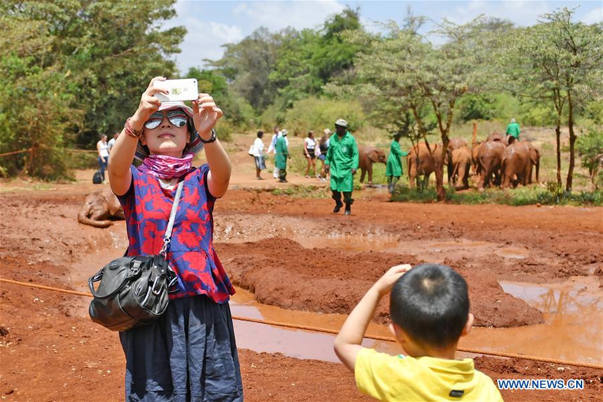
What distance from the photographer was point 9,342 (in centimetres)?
588

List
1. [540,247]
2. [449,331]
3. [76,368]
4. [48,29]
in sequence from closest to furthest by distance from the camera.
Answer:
1. [449,331]
2. [76,368]
3. [540,247]
4. [48,29]

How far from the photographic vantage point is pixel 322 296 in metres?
7.70

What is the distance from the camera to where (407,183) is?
20.7m

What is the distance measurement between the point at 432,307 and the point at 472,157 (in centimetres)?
1949

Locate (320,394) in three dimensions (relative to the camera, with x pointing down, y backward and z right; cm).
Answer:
(132, -466, 13)

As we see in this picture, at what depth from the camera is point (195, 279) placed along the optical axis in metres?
2.81

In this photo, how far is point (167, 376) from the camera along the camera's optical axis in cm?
278

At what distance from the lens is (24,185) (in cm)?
1755

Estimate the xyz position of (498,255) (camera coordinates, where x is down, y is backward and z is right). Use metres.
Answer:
(0.79, -9.95, 2.85)

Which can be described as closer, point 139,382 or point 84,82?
point 139,382

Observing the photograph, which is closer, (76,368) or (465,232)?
(76,368)

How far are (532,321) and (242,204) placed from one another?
851cm

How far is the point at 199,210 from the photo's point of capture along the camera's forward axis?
293 cm

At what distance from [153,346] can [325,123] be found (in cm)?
3162

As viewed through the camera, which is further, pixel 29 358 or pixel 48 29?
pixel 48 29

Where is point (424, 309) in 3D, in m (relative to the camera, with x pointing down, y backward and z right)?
(0.30, -1.91, 0.34)

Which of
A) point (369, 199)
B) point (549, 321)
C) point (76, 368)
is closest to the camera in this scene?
point (76, 368)

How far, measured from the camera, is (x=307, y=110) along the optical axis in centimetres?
3597

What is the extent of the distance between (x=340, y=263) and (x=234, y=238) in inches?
134

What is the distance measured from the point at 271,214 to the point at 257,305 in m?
4.69

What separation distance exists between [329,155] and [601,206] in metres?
6.30

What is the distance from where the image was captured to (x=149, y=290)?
2629 mm
